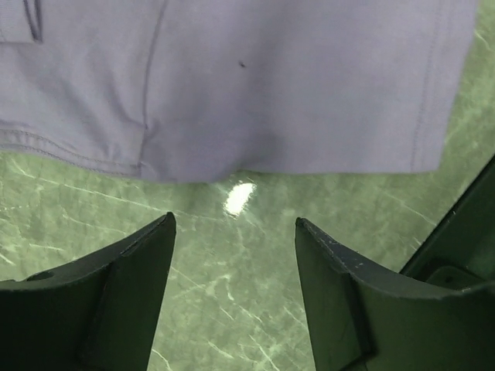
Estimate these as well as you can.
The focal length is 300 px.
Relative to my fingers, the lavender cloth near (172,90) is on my left.
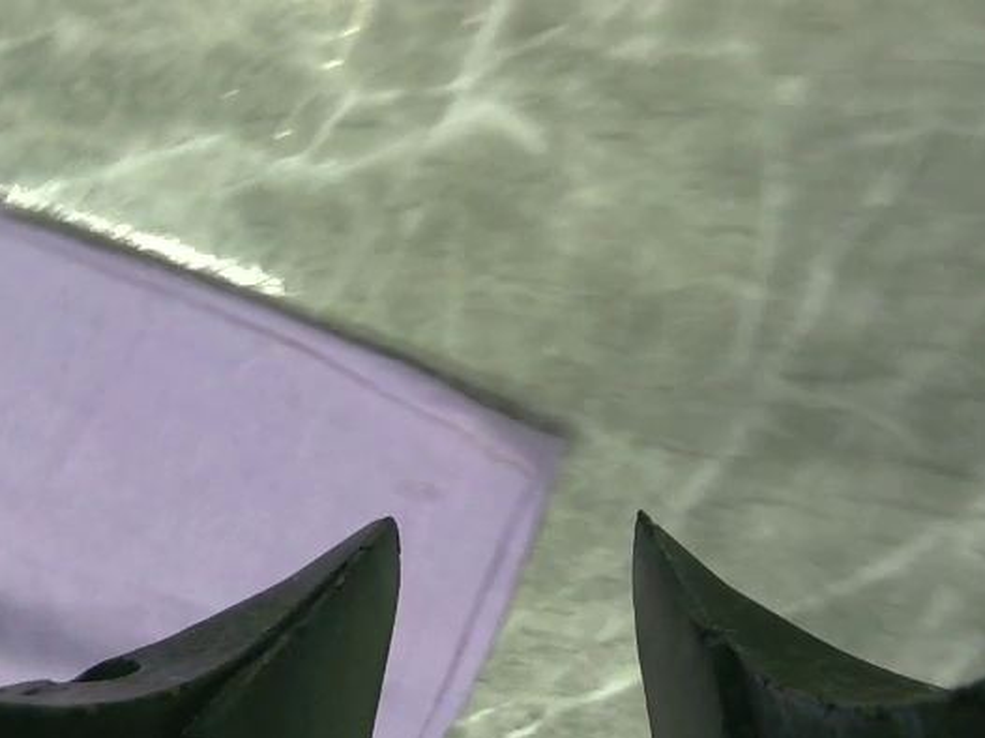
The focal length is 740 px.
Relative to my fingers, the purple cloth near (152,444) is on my left.
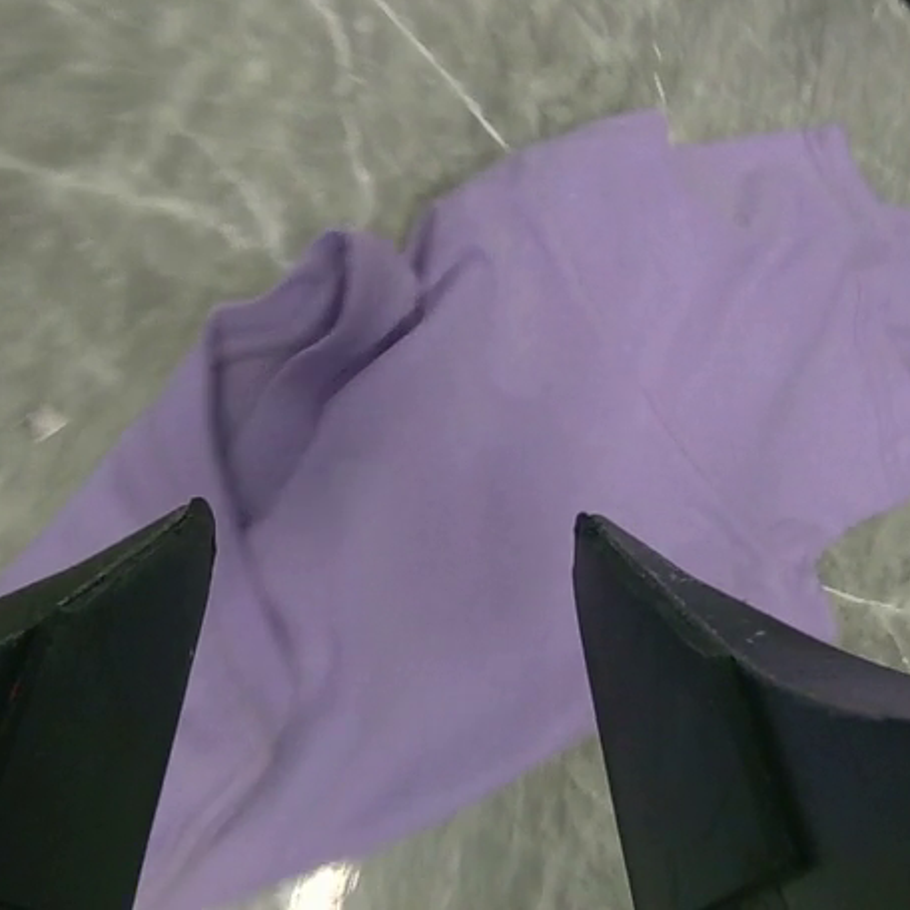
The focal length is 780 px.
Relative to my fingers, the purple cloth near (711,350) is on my right.
